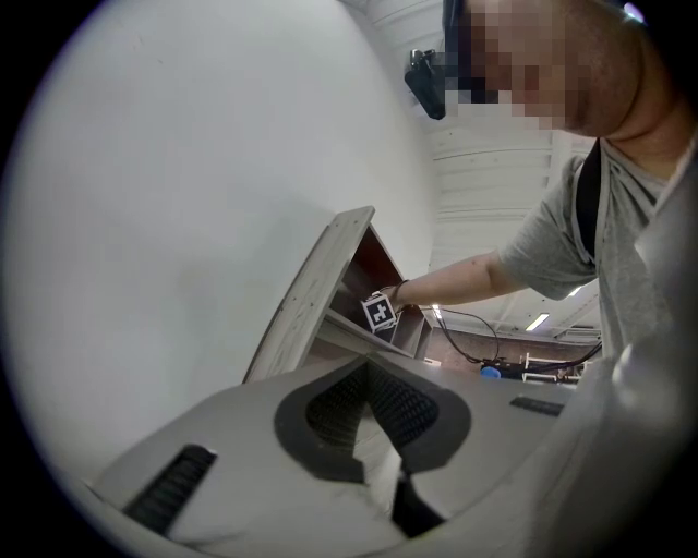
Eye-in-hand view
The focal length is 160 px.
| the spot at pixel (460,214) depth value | 188.0 cm |
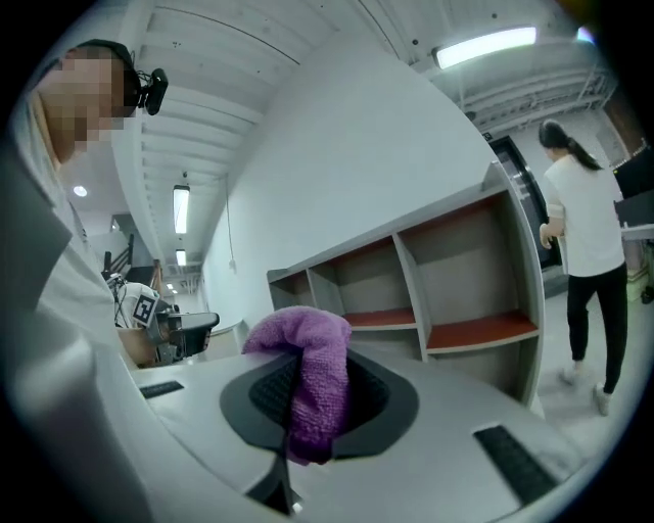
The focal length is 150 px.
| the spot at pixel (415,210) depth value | 39.6 cm |
